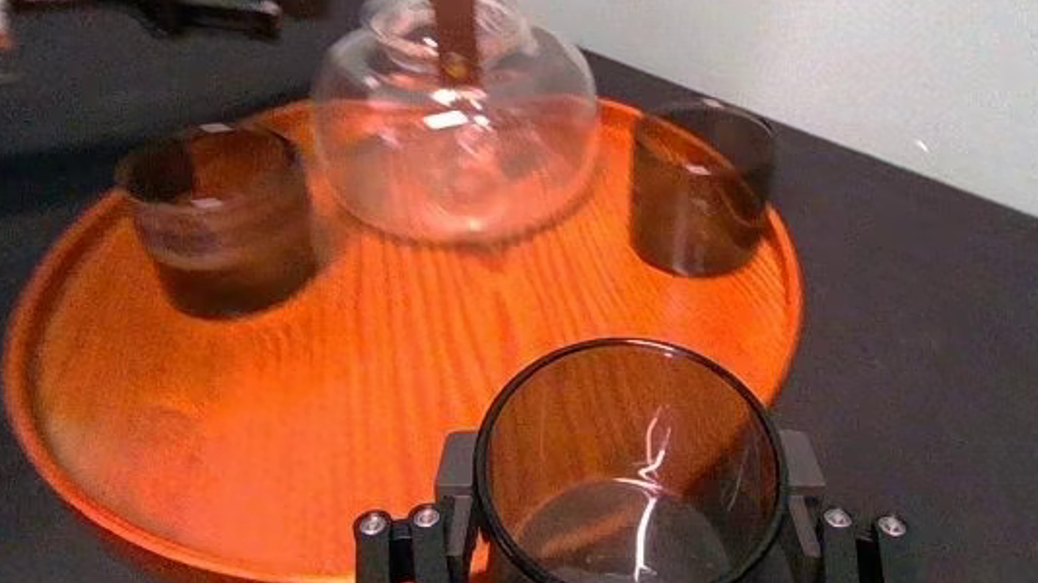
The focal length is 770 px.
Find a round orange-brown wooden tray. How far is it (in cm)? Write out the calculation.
Position in the image: (220, 447)
Edge pixels: (21, 442), (801, 297)
Size in the image = sqrt((801 - 21)^2 + (442 - 297)^2) = 793 px
Real size ≈ 28.7 cm
Distance from the camera = focal length * real size / size in the image = 770 * 28.7 / 793 = 27.9 cm
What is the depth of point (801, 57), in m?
0.476
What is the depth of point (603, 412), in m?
0.195
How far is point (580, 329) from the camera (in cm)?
32.3
